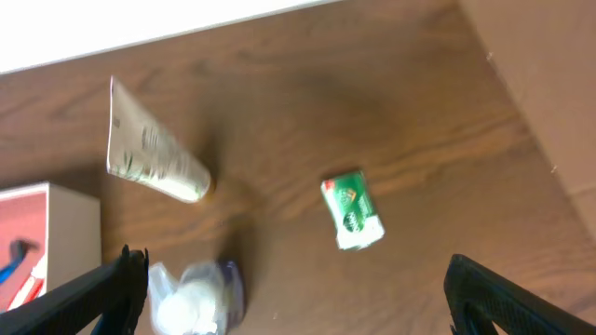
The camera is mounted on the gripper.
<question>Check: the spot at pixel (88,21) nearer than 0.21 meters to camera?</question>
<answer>no</answer>
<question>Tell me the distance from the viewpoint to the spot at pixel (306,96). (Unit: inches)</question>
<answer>18.4 inches</answer>
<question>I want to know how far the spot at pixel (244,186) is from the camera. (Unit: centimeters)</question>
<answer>42.6 centimeters</answer>
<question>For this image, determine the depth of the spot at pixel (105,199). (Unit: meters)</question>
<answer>0.426 meters</answer>
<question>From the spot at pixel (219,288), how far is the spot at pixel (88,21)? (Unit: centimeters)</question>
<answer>45.0 centimeters</answer>
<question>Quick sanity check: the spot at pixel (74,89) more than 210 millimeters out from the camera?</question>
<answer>yes</answer>
